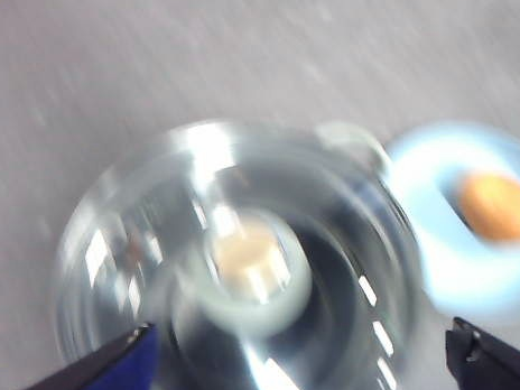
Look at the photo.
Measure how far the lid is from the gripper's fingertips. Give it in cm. about 16.8 cm
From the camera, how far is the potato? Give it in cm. about 46.4 cm
